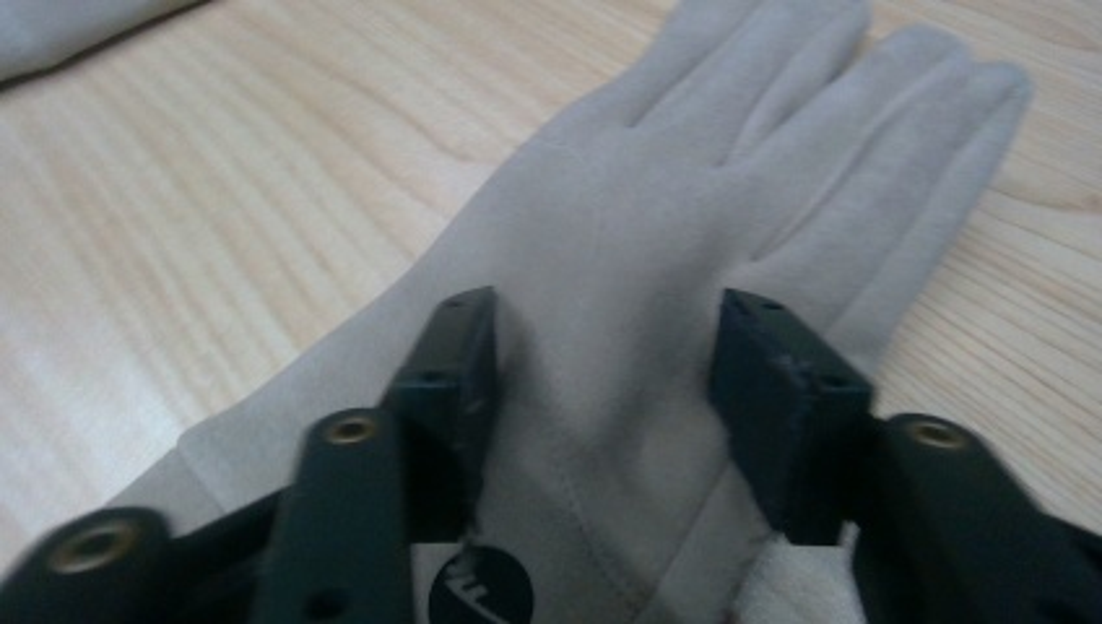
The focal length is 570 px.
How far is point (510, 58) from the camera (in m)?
0.161
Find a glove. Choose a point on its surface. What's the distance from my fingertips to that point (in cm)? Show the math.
Where the fingertips would meet: pixel (594, 344), depth: about 11.2 cm
Glove: pixel (752, 172), depth: about 11.8 cm
Forward = object depth - fingertip depth = 11.8 - 11.2 = 0.6 cm
Right of the fingertips: about 3.3 cm
Down from the fingertips: about -3.6 cm
Total distance = sqrt(forward^2 + right^2 + down^2) = sqrt(0.6^2 + 3.3^2 + (-3.6)^2) = 4.9 cm
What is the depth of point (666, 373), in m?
0.094
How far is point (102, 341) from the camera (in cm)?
11.8
